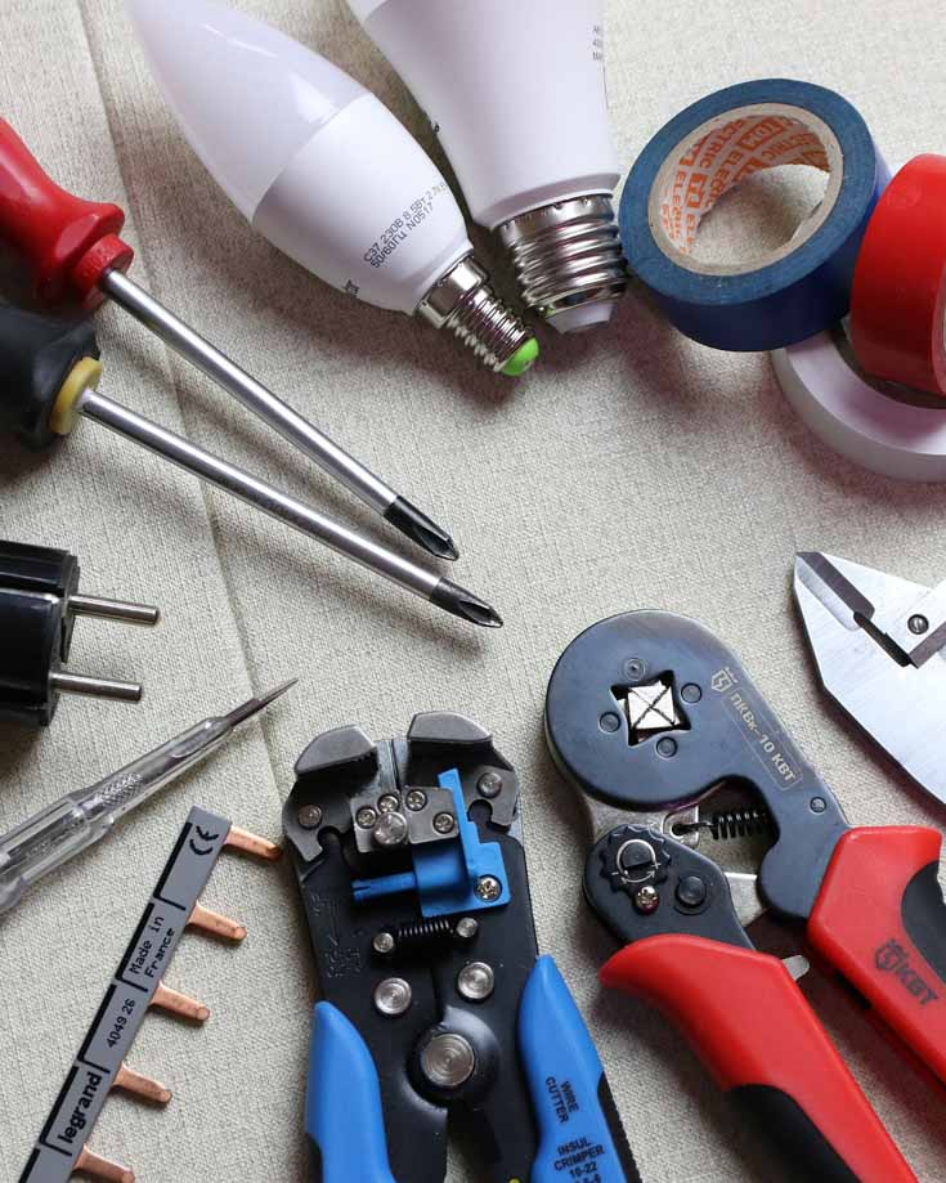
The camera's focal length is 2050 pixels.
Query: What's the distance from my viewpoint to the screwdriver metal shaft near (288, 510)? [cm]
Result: Its depth is about 43 cm.
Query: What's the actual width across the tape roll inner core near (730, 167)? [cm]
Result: Just about 4 cm.
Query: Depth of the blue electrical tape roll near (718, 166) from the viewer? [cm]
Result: Around 44 cm.
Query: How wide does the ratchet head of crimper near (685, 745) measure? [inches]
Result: Around 2 in across.
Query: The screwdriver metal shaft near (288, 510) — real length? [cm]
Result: It's 10 cm long.
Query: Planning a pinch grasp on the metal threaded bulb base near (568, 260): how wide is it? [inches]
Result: Something like 1 in.
